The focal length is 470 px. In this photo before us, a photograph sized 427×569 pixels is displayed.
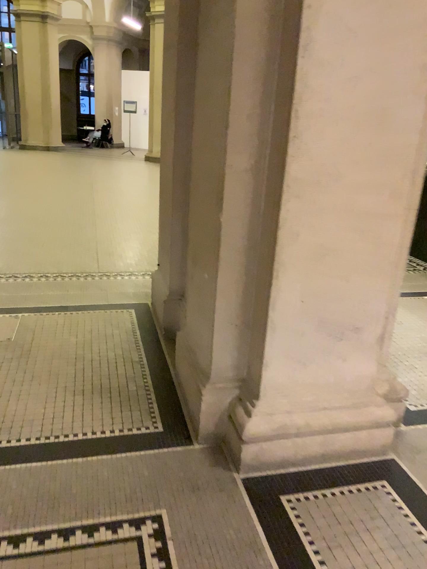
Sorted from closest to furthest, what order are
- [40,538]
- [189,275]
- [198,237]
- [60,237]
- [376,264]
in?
[40,538], [376,264], [198,237], [189,275], [60,237]

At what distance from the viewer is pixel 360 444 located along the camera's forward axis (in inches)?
81.5

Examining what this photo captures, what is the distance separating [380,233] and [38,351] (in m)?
2.04

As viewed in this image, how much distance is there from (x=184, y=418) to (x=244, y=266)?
845 mm

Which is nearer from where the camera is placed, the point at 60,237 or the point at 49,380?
the point at 49,380

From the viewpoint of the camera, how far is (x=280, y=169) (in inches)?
66.8

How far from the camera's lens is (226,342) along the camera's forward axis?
2.03 m

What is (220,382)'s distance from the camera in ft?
6.78

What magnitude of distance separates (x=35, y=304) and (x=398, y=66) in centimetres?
285

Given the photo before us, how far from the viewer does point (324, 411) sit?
2.00 m

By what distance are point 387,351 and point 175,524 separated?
1.88 meters

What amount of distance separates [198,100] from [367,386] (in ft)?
4.85

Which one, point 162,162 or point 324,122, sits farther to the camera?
point 162,162

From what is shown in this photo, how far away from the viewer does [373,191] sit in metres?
1.77

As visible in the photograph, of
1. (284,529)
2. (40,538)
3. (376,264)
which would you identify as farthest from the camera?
(376,264)

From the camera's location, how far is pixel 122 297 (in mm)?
3699

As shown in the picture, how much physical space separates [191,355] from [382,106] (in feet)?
4.55

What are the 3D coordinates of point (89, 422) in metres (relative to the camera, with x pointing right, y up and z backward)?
(-0.57, -0.67, -2.19)

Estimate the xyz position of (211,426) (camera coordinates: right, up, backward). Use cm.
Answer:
(-1, -66, -211)

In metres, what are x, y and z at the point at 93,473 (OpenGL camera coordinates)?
(-0.47, -0.78, -1.88)

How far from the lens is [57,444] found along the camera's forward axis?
2.04 metres

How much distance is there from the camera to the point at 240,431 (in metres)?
1.98

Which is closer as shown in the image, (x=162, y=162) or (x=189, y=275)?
(x=189, y=275)
